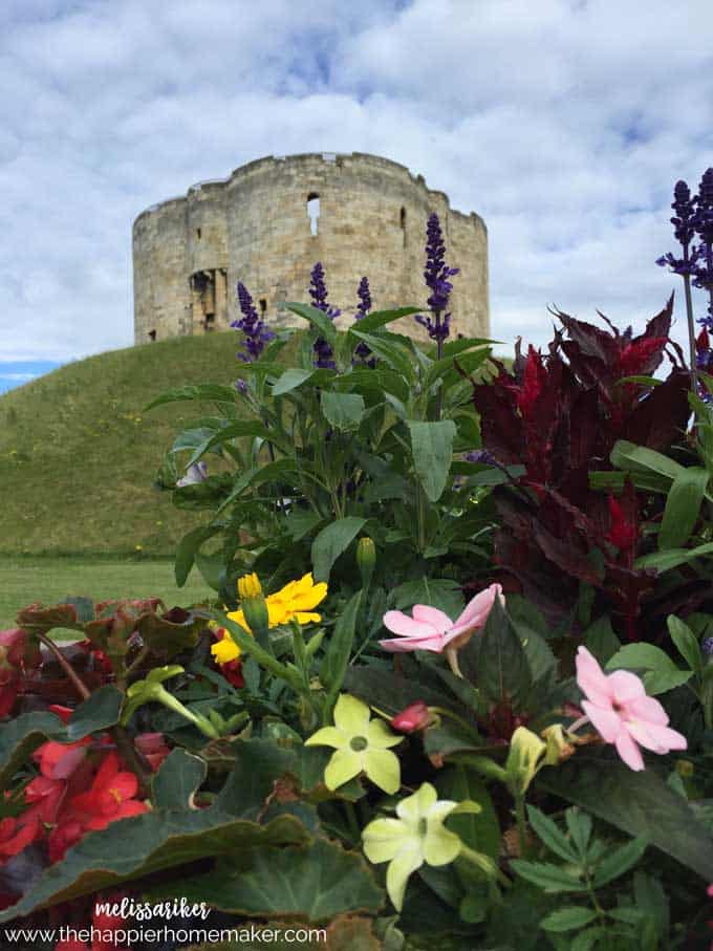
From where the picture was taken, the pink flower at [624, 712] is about 520 millimeters away.
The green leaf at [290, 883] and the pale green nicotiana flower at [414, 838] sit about 58 millimeters from each other.
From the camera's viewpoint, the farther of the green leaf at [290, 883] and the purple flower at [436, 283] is the purple flower.
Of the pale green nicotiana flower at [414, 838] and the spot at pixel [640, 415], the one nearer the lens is the pale green nicotiana flower at [414, 838].
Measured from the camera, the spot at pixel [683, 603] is 699 millimeters away.
